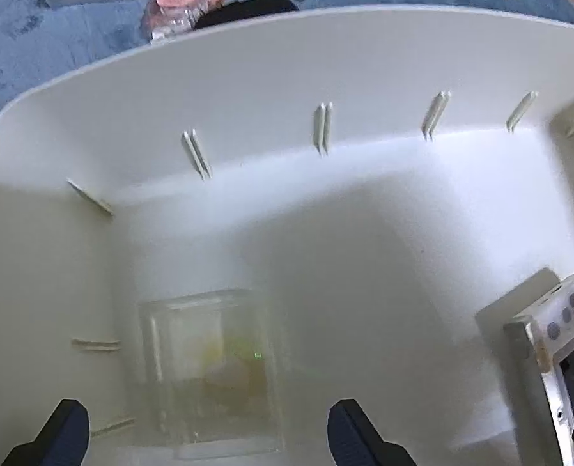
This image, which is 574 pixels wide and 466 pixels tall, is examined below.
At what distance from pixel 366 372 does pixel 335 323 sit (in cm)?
2.6

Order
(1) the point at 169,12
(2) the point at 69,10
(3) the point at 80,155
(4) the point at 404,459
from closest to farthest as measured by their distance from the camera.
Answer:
(4) the point at 404,459
(3) the point at 80,155
(1) the point at 169,12
(2) the point at 69,10

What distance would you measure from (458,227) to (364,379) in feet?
0.281

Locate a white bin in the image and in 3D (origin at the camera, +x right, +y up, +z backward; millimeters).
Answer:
(332, 41), at (18, 66, -125)

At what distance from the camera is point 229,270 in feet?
0.568

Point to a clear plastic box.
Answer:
(210,371)

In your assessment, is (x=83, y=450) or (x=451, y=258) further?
(x=451, y=258)

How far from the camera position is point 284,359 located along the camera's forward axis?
0.162 meters

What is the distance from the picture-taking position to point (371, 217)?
181 mm

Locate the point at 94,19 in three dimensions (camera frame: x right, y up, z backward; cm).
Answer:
(-12.3, 15.8, -22.5)

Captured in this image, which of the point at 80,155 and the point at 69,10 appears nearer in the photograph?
the point at 80,155

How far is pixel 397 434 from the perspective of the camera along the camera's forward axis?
0.153 m

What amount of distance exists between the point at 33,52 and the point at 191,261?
0.204 m

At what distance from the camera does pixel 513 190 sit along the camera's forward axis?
0.188 metres

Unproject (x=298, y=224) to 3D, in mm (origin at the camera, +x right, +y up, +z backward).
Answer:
(5, 4, -180)

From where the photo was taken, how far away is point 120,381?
15.6 centimetres

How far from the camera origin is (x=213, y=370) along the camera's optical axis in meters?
0.160

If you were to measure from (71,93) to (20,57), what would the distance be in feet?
0.589

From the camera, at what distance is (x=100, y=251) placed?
168 millimetres
